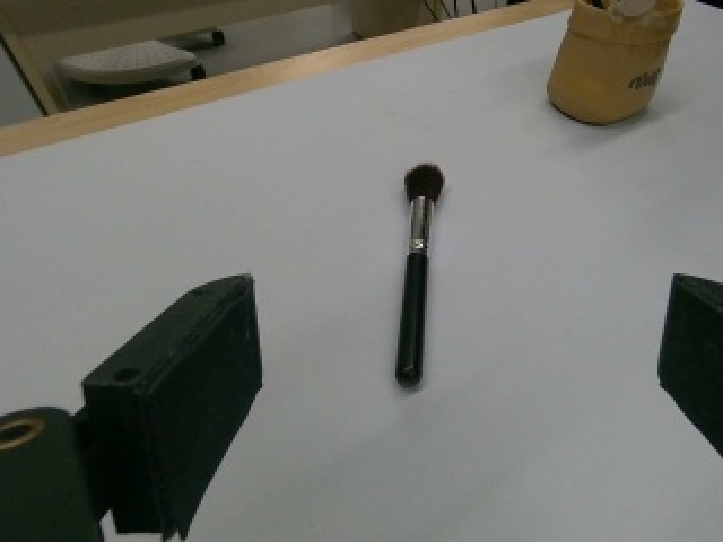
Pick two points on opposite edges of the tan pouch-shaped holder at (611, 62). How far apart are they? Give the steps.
Physical size: about 7.4 cm
Edge pixels: (563, 38), (661, 71)
Size in the image = sqrt((661 - 563)^2 + (71 - 38)^2) = 103 px
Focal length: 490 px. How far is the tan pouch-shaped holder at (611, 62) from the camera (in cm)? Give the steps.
Depth = focal length * physical size / size in the image = 490 * 7.4 / 103 = 35.2 cm
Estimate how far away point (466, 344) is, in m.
0.227
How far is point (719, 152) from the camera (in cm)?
34.5
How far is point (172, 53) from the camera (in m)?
1.690
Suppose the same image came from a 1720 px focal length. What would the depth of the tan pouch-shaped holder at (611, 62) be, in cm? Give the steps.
Depth = focal length * physical size / size in the image = 1720 * 7.4 / 103 = 123.6 cm
